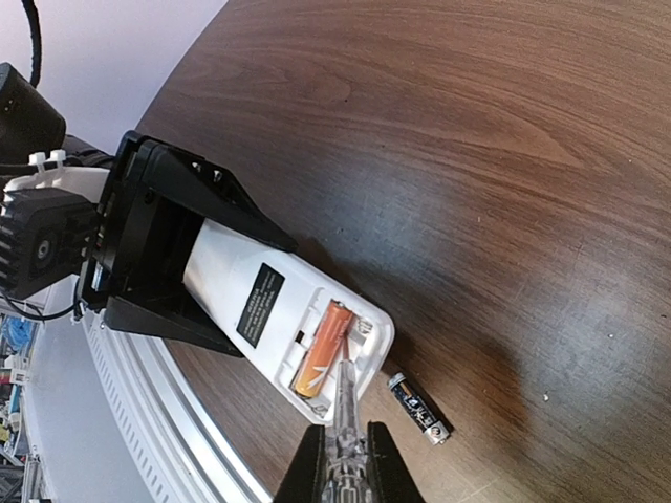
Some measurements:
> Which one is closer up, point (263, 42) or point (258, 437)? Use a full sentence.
The nearer to the camera, of point (263, 42) and point (258, 437), is point (258, 437).
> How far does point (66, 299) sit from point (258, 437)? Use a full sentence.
The real-world distance between point (258, 437) and point (66, 299) is approximately 49.5 cm.
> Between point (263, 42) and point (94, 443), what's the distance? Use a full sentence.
Taking depth into account, point (263, 42) and point (94, 443) are 53.6 cm apart.
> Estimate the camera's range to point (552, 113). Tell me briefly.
The picture puts point (552, 113) at a depth of 17.5 cm.
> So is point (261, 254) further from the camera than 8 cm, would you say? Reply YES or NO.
YES.
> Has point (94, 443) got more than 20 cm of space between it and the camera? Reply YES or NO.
YES.
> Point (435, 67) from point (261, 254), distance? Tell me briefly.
The Euclidean distance from point (435, 67) to point (261, 254) measures 18.4 cm.
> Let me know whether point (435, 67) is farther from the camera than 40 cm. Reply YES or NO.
NO.
